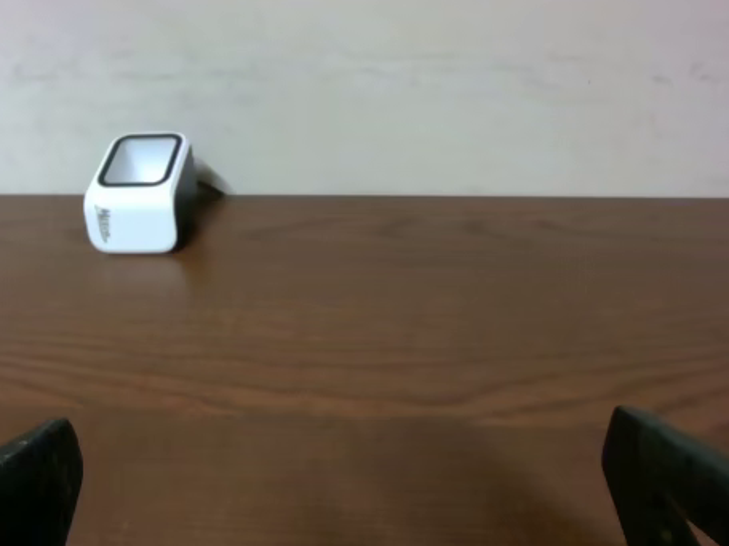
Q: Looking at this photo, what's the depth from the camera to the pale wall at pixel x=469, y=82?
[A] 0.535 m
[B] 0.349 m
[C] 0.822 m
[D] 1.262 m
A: [A] 0.535 m
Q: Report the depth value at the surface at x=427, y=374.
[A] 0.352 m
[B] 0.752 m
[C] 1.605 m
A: [A] 0.352 m
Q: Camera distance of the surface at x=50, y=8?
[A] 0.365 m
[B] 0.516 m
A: [B] 0.516 m
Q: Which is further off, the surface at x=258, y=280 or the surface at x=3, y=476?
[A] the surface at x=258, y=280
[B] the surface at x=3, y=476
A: [A] the surface at x=258, y=280
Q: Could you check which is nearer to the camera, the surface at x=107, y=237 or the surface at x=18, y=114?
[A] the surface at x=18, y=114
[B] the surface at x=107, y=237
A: [B] the surface at x=107, y=237
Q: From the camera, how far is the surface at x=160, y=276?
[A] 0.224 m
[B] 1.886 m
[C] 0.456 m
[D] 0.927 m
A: [C] 0.456 m
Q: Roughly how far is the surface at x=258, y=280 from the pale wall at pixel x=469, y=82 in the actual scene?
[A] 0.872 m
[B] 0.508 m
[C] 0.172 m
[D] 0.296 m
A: [D] 0.296 m
